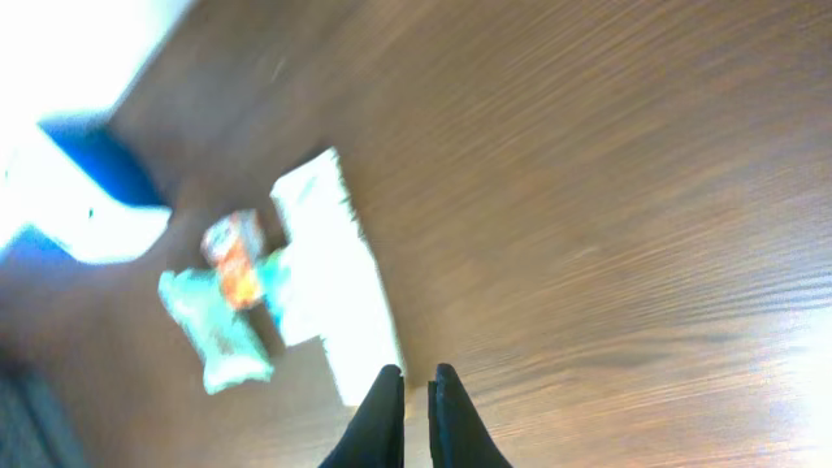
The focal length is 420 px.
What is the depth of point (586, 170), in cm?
26.7
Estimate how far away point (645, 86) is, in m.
0.245
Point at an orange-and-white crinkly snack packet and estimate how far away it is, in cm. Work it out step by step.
Position in the image: (232, 239)
Edge pixels: (224, 217), (253, 304)
Apparent span = √((253 - 224)² + (304 - 217)²) = 92 px
Actual span ≈ 8.4 cm
Depth = focal length · actual span / apparent span = 420 · 8.4 / 92 = 38.3 cm
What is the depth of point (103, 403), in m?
0.602
